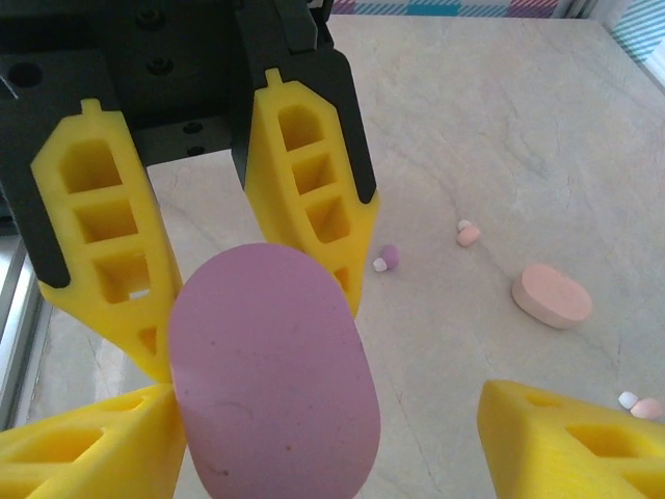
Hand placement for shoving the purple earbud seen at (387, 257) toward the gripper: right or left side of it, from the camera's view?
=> right
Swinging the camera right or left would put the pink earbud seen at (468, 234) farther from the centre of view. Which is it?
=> left
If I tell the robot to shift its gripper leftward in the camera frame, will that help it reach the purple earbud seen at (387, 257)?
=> no
